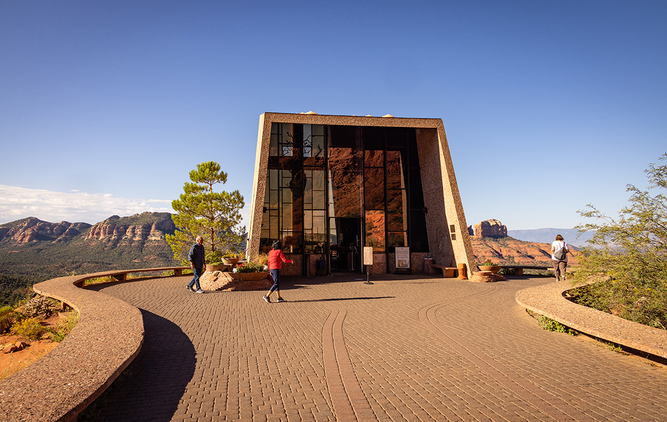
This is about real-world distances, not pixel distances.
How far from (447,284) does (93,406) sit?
12.6 meters

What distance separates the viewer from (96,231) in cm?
5897

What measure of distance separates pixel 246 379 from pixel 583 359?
185 inches

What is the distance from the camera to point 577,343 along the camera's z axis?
6016 mm

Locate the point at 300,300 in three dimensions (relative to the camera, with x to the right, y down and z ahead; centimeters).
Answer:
(-94, 256, 1027)

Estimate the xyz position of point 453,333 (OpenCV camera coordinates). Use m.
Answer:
(2.20, 2.24, 6.54)

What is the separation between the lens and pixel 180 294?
1128 centimetres

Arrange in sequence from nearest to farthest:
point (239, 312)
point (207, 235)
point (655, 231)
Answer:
point (655, 231)
point (239, 312)
point (207, 235)

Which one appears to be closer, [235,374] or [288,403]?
[288,403]

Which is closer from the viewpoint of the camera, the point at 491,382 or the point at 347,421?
the point at 347,421

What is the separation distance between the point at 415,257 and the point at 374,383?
14.6 metres

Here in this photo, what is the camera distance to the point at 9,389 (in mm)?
3250

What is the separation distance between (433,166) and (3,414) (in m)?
17.3

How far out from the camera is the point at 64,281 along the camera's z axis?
11.6m

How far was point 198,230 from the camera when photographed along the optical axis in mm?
22000

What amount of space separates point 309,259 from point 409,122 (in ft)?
26.8

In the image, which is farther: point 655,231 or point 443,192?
point 443,192

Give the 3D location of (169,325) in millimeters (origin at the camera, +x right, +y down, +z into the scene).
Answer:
(-3267, 2275, 7152)

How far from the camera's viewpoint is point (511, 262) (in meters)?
54.2

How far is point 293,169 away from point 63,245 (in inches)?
2268

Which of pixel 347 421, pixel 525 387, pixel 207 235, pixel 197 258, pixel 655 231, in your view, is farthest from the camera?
pixel 207 235

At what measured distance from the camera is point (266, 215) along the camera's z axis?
1712 cm

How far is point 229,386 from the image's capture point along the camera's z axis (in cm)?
411
